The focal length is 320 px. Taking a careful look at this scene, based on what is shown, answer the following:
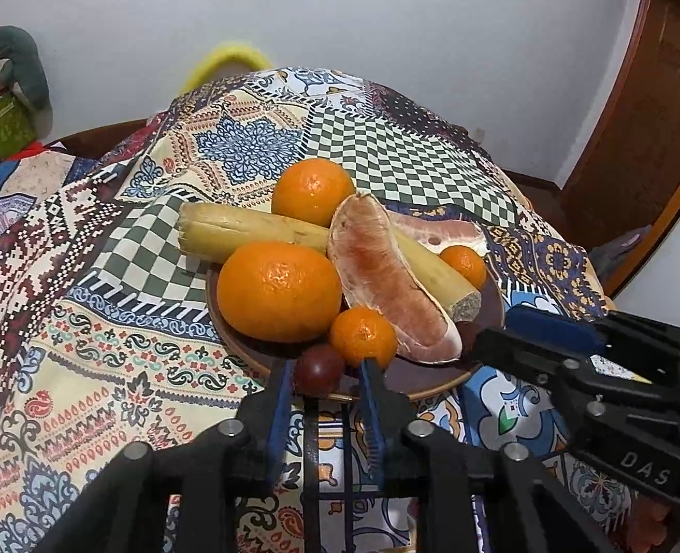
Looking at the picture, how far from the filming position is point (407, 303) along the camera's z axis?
162 mm

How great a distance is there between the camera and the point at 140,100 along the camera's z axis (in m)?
1.000

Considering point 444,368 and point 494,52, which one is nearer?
point 444,368

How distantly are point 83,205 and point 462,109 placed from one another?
1.650 m

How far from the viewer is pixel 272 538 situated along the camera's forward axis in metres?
0.098

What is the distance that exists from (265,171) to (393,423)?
0.922ft

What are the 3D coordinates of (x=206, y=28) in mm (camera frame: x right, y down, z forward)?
(-499, -964, 866)

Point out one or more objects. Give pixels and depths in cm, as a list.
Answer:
- dark red fruit [319, 370]: 12.7 cm
- small mandarin [363, 338]: 14.0 cm
- pomelo wedge [392, 285]: 16.6 cm
- patchwork cloth [84, 285]: 14.2 cm
- brown plate [425, 381]: 14.4 cm
- white wall [379, 31]: 102.7 cm

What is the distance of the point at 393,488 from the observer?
63 mm

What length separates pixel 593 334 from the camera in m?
0.117

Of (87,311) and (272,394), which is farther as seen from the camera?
(87,311)

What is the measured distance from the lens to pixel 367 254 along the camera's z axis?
17.1cm

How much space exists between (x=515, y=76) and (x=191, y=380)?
1.836m

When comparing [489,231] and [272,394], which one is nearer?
[272,394]

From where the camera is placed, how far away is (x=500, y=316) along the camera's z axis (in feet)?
0.590

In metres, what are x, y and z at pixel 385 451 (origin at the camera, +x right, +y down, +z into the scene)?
(0.012, 0.044, 0.071)

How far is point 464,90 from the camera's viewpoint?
1295 millimetres

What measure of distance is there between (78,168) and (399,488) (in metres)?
0.863
